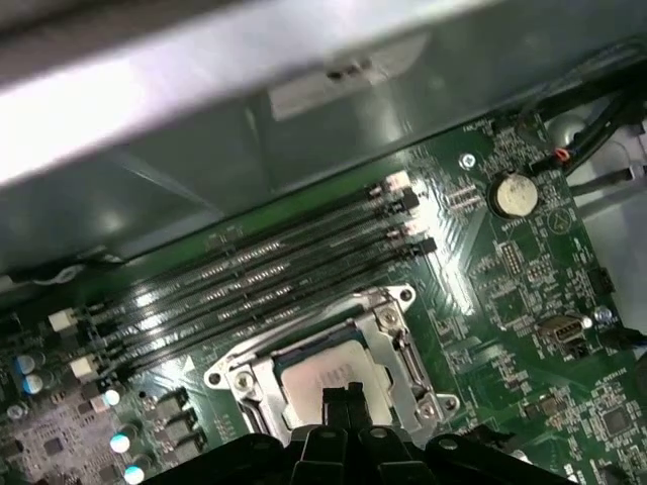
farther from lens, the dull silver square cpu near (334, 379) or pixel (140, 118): the dull silver square cpu near (334, 379)
